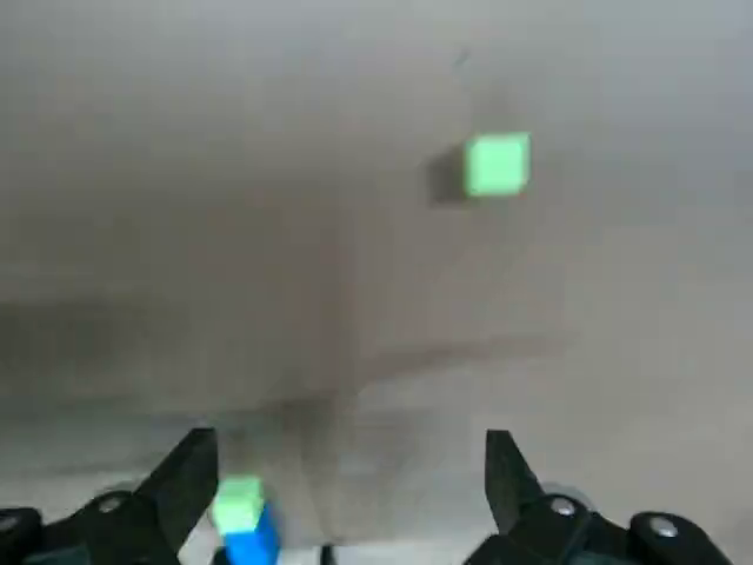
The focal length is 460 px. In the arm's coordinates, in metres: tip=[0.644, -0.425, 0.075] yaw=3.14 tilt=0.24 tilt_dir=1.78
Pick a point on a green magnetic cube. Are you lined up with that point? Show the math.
Green magnetic cube: pixel (498, 167)
Spot straight below the gripper: (356, 335)
Gap right in the picture ≈ 0.062 m
Gap up in the picture ≈ 0.081 m
Picture right, in the arm's axes = (cos(yaw), sin(yaw)) = (cos(3.14), sin(3.14)) = (-1.000, 0.002)
Picture up, in the arm's axes = (-sin(yaw), cos(yaw)) = (-0.002, -1.000)
Move = gap right × picture right + gap up × picture up = 0.062 × (-1.000, 0.002) + 0.081 × (-0.002, -1.000) = (-0.062, -0.081) m
New position = tip + move = (0.644, -0.425) + (-0.062, -0.081) = (0.582, -0.506) m
Length of the move = √((-0.062)² + (-0.081)²) = 0.102 m
Lined up (within 0.02 m)? 0.102 ≥ 0.02, so no
